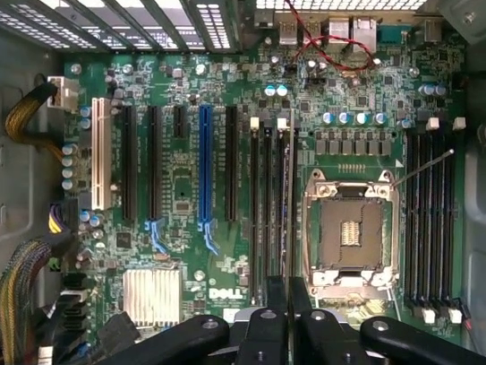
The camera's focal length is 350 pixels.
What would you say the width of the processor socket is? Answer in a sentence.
The physical width of the processor socket comes out to 0.079m.
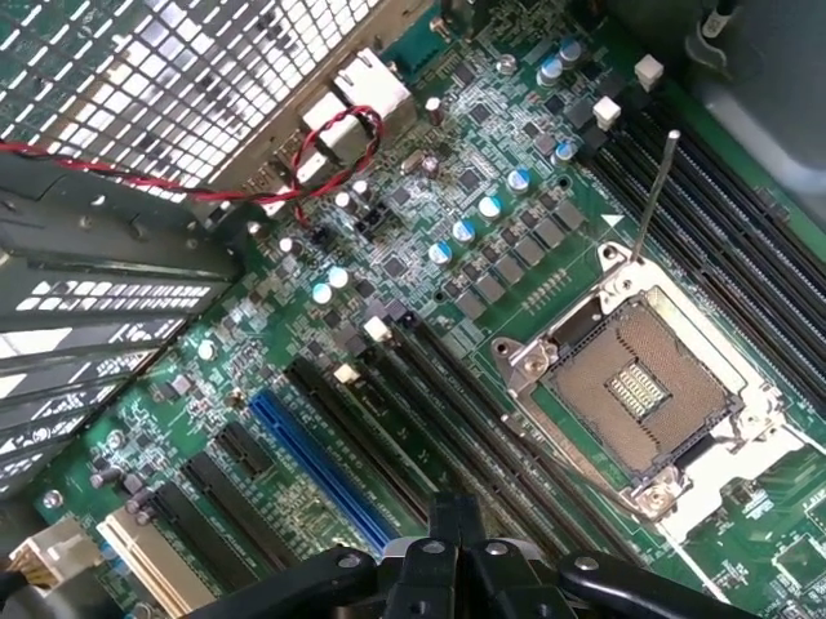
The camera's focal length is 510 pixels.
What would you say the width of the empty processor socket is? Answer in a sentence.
The physical width of the empty processor socket comes out to 0.058m.
